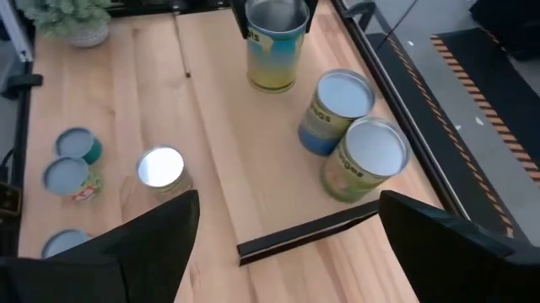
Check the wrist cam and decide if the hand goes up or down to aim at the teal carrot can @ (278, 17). up
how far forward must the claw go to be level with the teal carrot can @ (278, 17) ~22.5 cm
